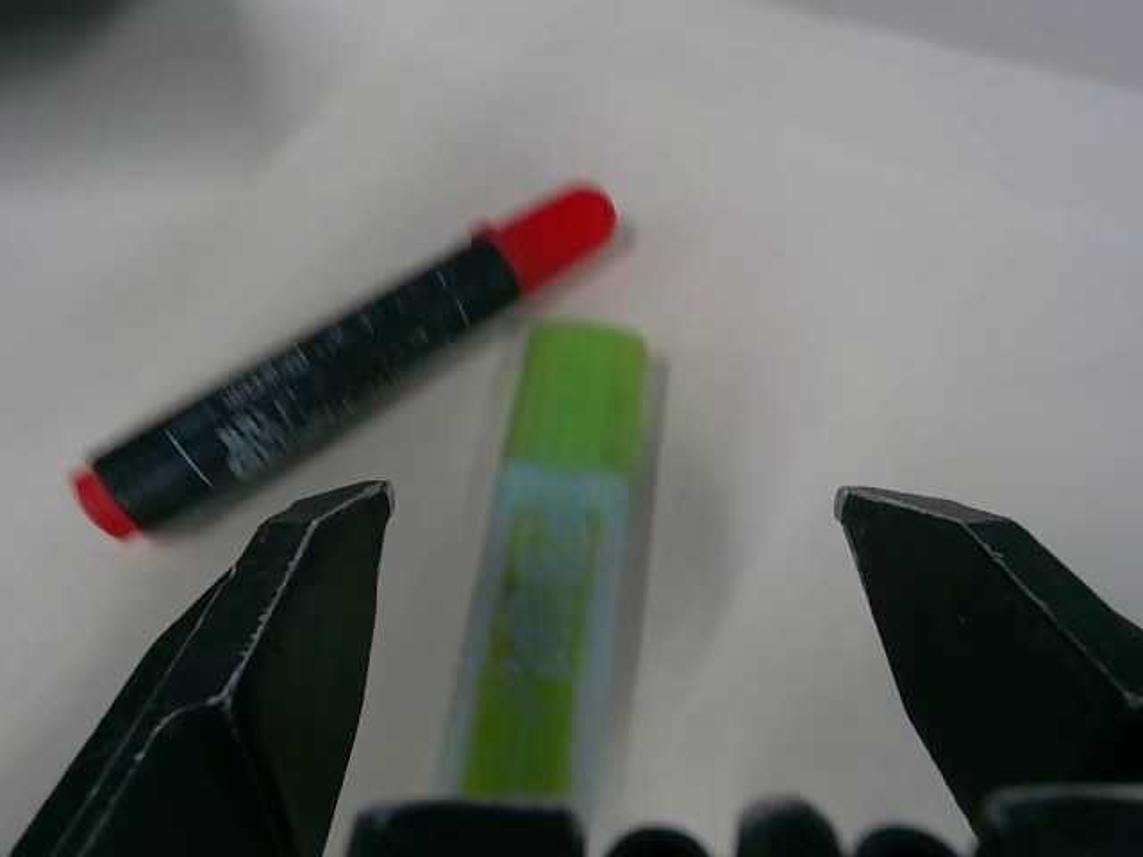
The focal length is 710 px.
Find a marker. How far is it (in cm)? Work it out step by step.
Pixel: (340, 365)
Edge pixels: (93, 520), (615, 213)
Size in the image = sqrt((615 - 93)^2 + (520 - 213)^2) = 606 px
Actual size: about 12.9 cm
Distance = focal length * actual size / size in the image = 710 * 12.9 / 606 = 15.1 cm
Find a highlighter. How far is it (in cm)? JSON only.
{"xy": [545, 572], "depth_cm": 13.0}
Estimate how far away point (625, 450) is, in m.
0.145
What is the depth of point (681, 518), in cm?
14.1
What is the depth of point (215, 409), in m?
0.138
